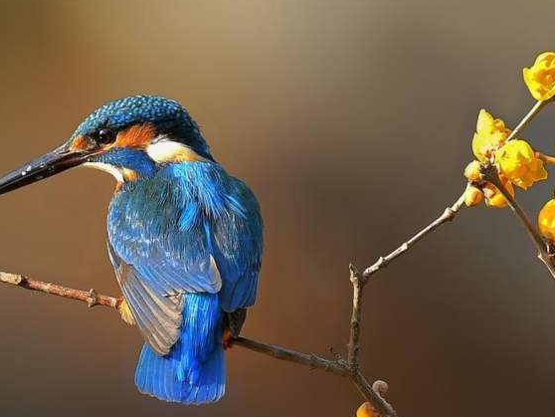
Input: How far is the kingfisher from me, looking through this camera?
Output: ~553 mm.
